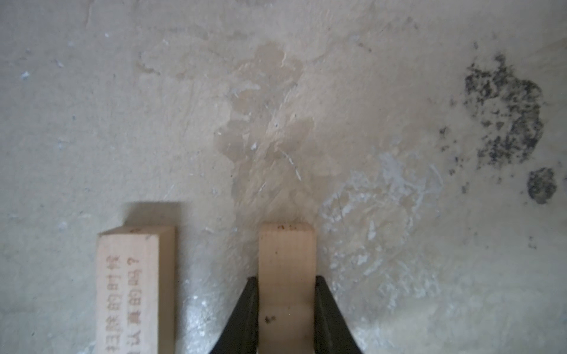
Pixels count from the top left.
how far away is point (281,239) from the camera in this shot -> Approximately 3.3 inches.
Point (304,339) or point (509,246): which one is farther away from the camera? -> Point (509,246) is further.
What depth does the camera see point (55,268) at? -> Approximately 3.6 inches.
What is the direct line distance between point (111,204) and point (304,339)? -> Looks like 4.0 inches.
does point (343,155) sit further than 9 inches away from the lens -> no
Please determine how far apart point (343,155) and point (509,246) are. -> Approximately 4.1 inches.
